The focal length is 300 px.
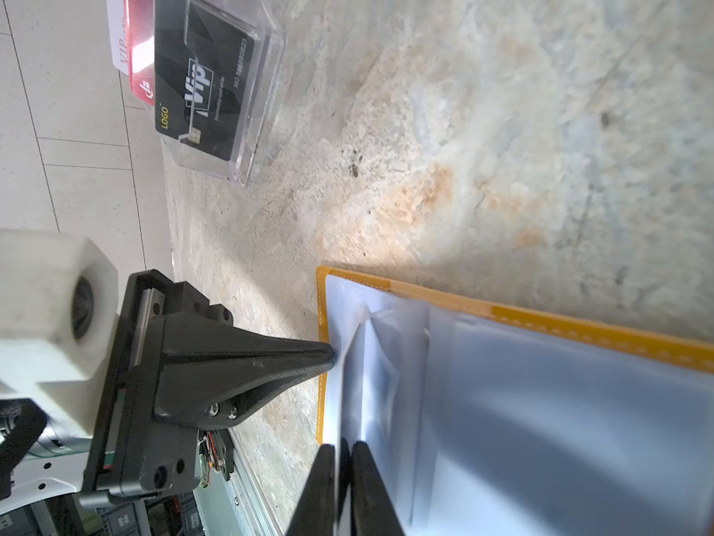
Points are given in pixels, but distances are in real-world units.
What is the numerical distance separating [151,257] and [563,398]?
2.363ft

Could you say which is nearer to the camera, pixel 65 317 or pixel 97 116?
pixel 65 317

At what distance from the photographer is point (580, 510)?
0.250 ft

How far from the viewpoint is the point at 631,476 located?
6.8cm

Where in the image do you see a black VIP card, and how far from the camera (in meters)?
[206,88], 0.200 meters

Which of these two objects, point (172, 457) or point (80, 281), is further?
point (172, 457)

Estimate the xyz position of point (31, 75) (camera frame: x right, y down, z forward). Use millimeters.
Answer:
(-489, -271, 440)

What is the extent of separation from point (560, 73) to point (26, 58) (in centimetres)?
68.7

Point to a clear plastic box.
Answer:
(249, 116)

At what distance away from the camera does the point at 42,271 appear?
2.84 inches

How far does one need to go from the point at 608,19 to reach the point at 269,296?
0.699 feet

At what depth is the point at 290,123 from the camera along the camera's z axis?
0.582ft

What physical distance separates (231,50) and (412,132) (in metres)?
0.14

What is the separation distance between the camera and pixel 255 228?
0.24 m

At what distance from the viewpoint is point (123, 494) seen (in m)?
0.10

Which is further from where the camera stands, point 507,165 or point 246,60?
point 246,60

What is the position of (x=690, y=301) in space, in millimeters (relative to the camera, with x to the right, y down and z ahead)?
(68, 7, 66)

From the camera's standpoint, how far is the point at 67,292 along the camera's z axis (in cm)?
7.4

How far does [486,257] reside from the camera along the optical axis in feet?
0.32
